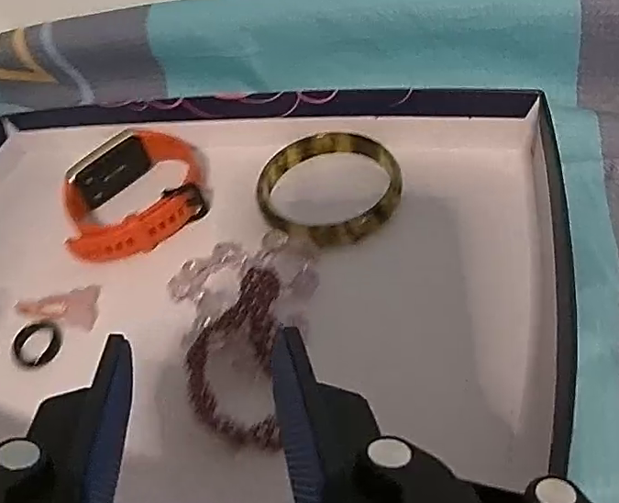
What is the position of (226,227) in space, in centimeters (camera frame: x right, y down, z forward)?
(-3.5, -1.0, 23.8)

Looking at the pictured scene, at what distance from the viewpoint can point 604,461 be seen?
0.484 ft

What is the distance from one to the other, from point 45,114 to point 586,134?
28.5 centimetres

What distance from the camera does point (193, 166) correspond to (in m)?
0.245

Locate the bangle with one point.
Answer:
[329,197]

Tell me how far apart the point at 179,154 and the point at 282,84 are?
0.299 ft

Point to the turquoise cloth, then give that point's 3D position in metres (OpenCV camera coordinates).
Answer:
(591,312), at (0.100, 0.022, 0.181)

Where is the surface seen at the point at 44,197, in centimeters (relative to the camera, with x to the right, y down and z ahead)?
(-14.0, -2.8, 27.4)

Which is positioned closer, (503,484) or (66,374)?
(503,484)

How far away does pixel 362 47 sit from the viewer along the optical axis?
293 mm

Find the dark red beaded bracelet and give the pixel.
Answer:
(233,376)

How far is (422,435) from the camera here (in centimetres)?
16.5

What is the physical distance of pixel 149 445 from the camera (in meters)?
0.176

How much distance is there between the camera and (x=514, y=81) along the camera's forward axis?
0.282 m

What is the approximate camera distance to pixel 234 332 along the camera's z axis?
0.190m

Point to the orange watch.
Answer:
[137, 202]

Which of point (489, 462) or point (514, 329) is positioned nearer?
point (489, 462)

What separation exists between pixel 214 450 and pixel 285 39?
225mm

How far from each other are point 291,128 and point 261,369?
121mm

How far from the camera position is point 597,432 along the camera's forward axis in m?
0.154

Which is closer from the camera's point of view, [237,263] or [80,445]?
[80,445]
